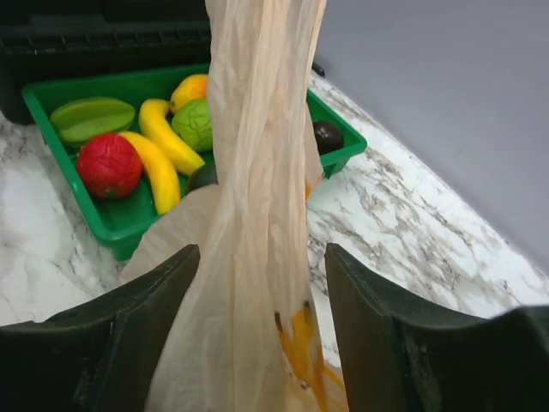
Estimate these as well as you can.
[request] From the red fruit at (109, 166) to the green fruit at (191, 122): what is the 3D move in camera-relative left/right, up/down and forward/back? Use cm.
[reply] right by 6.4, up by 6.5, forward by 7.9
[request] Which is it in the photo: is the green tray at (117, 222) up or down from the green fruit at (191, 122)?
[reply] down
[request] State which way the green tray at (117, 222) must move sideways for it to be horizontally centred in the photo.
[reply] right
